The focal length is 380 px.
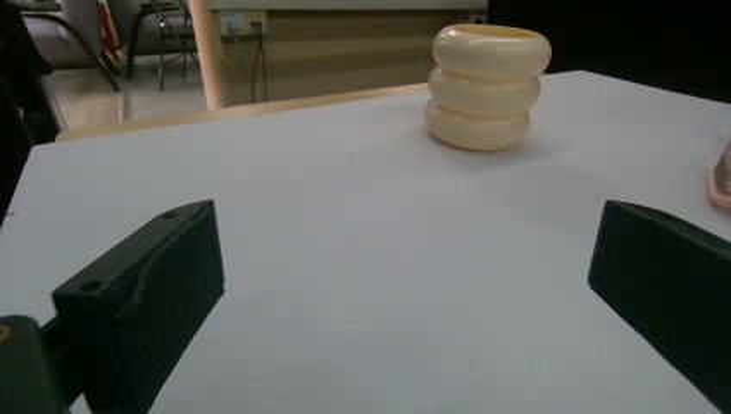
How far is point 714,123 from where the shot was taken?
451mm

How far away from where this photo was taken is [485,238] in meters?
0.243

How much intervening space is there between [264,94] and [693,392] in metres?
1.636

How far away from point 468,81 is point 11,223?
349 millimetres

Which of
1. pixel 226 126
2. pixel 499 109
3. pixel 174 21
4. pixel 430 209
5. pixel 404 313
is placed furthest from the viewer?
pixel 174 21

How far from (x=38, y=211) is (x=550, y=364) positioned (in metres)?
0.324

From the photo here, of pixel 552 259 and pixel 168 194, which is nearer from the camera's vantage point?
pixel 552 259

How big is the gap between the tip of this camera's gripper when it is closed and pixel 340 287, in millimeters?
102

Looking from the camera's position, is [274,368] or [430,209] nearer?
[274,368]

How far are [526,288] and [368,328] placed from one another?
0.092m

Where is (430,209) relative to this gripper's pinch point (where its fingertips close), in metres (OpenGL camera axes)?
(0.037, 0.000, -0.160)

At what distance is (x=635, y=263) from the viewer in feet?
0.284

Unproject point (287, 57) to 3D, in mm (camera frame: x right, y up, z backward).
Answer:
(-328, 625, -1562)

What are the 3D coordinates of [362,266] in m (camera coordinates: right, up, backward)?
(-0.001, -0.034, -0.216)

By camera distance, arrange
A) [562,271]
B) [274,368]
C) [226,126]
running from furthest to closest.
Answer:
[226,126]
[562,271]
[274,368]

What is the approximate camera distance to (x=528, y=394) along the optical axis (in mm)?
154

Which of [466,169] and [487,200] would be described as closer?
[487,200]

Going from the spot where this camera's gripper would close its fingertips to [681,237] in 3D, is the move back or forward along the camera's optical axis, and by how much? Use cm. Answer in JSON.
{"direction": "back", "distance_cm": 3.6}

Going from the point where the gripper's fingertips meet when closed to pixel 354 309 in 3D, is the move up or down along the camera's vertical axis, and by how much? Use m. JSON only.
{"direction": "down", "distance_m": 0.050}

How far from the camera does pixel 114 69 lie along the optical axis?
3.293m

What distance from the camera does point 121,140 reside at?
0.356 metres

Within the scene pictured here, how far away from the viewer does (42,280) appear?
0.198 metres

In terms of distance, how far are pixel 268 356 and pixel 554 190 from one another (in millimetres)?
250

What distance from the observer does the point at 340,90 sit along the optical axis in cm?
175.7

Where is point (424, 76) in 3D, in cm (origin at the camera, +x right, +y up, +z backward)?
(31.0, 67.7, -194.4)

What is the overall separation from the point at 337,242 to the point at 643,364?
0.166m

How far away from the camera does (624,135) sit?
41.1 centimetres
